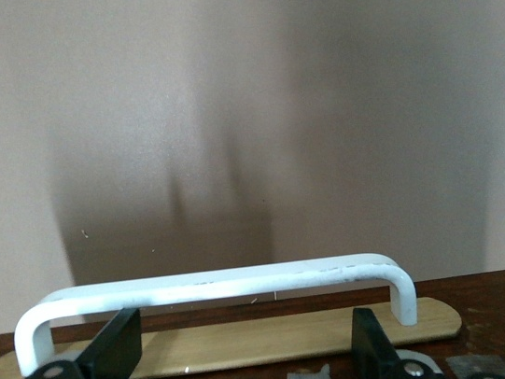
Sideways and up-down adjustment to point the claw at the white handle at column 35, row 346 in millimetres?
left by 84, then down by 2
Tell me the distance from the viewpoint to the white handle at column 35, row 346. (in millimetres) Leave out the unit.
144
